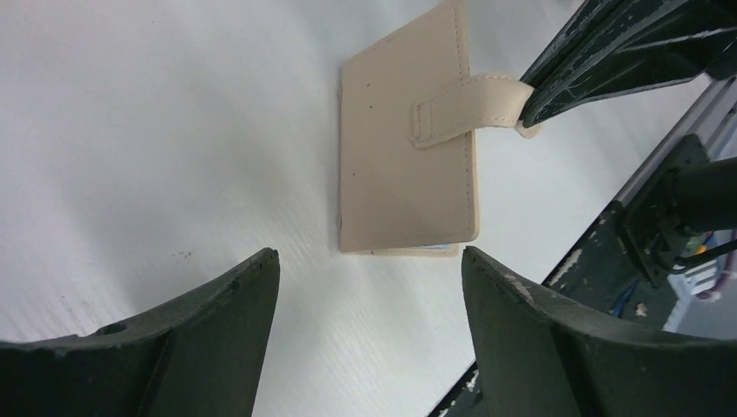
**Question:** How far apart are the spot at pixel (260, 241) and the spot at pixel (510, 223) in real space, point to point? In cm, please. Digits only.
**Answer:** 17

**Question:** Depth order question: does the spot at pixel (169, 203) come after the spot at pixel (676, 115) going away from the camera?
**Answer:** No

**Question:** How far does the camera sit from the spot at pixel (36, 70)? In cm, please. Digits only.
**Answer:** 15

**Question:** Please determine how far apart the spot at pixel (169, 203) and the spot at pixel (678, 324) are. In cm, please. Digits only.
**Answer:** 42

